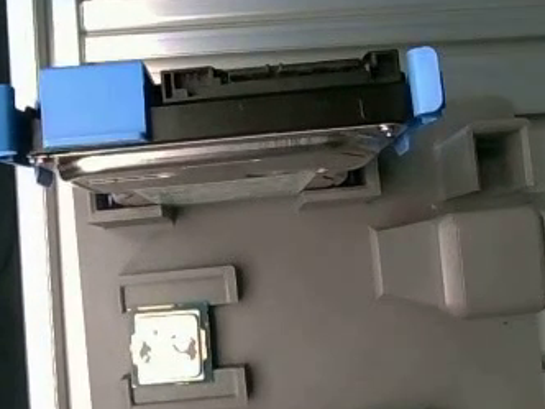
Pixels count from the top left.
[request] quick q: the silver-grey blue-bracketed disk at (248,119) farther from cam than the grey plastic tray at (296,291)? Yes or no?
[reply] no
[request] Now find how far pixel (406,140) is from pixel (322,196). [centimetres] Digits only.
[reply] 9.9
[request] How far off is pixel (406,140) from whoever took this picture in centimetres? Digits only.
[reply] 18.9
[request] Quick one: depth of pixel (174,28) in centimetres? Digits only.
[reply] 32.5
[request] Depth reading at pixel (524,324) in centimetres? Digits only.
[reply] 31.5
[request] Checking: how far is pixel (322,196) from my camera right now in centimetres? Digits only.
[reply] 28.6
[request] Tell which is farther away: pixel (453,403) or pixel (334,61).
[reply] pixel (453,403)
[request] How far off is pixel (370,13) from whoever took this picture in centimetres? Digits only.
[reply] 32.8
